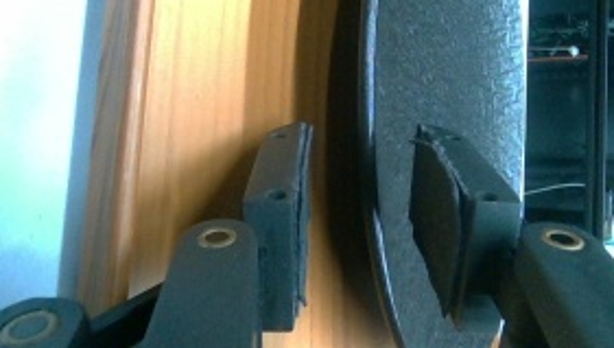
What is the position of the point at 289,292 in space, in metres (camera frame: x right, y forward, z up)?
(-0.003, 0.080, -0.020)

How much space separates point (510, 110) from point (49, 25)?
0.24 metres

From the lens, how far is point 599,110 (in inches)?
41.48

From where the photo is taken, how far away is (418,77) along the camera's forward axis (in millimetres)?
168

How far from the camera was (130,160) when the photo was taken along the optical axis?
0.262ft

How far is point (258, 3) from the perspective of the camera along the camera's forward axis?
0.11 meters

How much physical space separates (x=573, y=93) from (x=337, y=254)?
1.82 m

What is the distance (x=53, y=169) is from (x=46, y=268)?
0.050 ft

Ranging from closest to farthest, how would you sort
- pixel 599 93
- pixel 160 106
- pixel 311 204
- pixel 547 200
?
pixel 160 106, pixel 311 204, pixel 599 93, pixel 547 200

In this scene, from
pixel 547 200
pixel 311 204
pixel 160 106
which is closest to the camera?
pixel 160 106

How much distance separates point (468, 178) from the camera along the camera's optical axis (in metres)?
0.08

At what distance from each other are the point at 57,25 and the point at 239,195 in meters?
0.04

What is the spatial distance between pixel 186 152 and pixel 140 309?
0.03 metres

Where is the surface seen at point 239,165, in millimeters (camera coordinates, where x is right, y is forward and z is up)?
(-13, 91, 2)

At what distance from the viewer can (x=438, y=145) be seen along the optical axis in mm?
95

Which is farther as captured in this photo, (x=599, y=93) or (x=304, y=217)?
(x=599, y=93)

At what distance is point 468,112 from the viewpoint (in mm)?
219

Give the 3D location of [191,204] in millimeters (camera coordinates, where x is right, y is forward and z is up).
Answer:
(-21, 88, -6)

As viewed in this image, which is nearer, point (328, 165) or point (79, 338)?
point (79, 338)

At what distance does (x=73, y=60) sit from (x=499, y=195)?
0.236 ft

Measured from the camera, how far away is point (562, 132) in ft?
5.34

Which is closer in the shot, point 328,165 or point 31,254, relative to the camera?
point 31,254

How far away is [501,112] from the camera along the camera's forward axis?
0.25 meters
